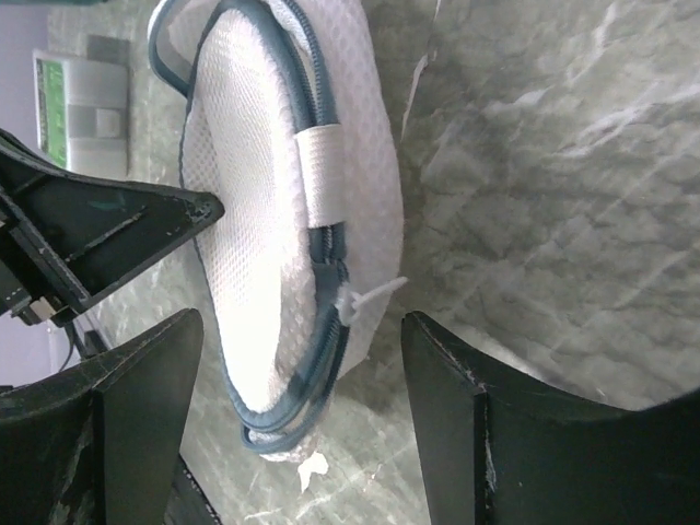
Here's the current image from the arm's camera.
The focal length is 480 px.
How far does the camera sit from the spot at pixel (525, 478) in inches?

2.4

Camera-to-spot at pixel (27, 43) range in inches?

19.1

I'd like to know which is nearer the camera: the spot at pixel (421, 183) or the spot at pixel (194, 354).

spot at pixel (194, 354)

